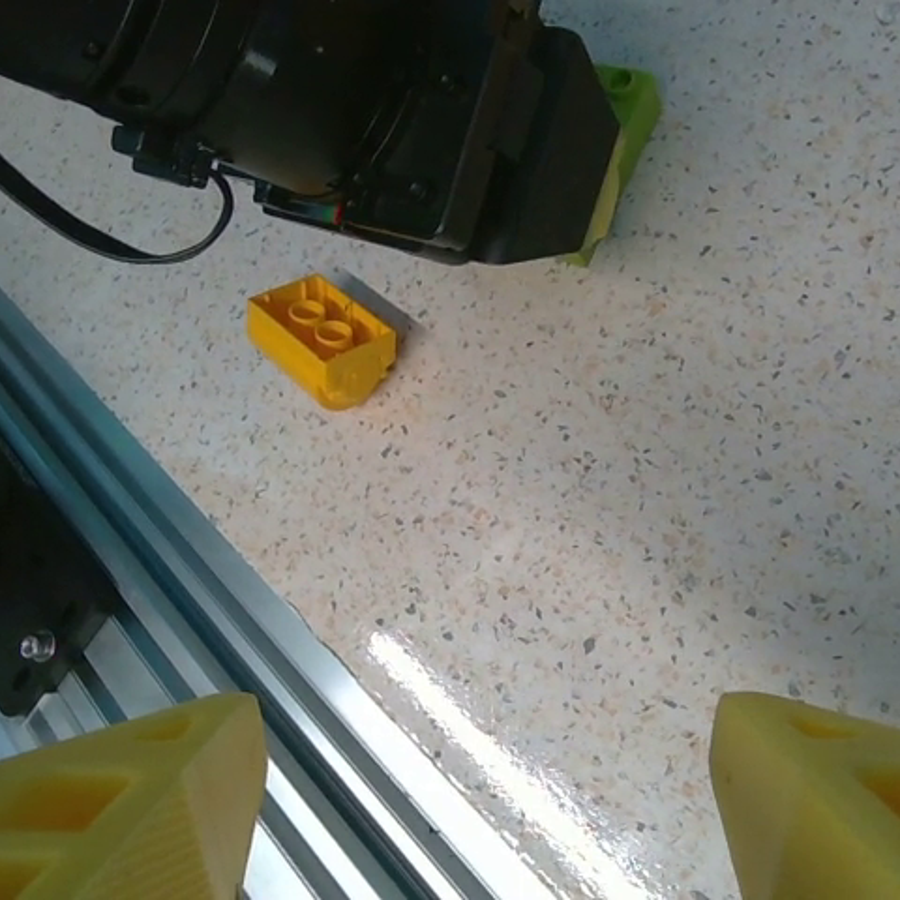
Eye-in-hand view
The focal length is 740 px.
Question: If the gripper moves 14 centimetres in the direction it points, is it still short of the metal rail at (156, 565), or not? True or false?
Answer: true

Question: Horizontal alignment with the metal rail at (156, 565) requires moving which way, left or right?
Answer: Left, judging by the image.

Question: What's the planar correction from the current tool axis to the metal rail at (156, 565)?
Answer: Move the gripper 13.5 centimetres left and 10.3 centimetres down.

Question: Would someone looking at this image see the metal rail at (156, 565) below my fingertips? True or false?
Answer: False.

